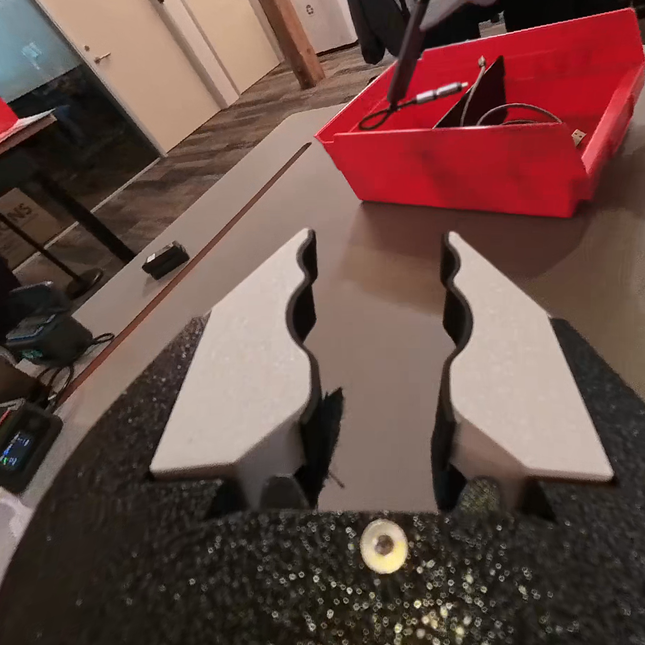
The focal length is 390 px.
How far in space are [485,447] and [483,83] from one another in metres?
0.47

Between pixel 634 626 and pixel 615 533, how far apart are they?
1.2cm

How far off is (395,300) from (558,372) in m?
0.29

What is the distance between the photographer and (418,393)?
296mm

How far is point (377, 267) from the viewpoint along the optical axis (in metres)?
0.41

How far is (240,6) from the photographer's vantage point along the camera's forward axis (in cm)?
425.7

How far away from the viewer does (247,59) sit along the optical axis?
4.42 m

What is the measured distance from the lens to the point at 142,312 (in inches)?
22.39

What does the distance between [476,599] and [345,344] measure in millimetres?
313

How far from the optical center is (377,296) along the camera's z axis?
14.94 inches

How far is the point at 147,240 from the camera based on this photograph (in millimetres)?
2701

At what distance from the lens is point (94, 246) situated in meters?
3.10

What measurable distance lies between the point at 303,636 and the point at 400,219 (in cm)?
43.2

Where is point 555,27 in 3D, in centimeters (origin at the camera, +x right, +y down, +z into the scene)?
(25.1, -32.0, 35.4)

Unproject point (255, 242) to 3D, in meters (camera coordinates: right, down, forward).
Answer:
(-0.087, -0.117, 0.555)

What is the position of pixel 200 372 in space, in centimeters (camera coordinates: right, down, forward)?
(-2.3, 0.9, 8.4)

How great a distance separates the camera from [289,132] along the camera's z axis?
796 mm

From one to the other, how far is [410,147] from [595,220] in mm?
183
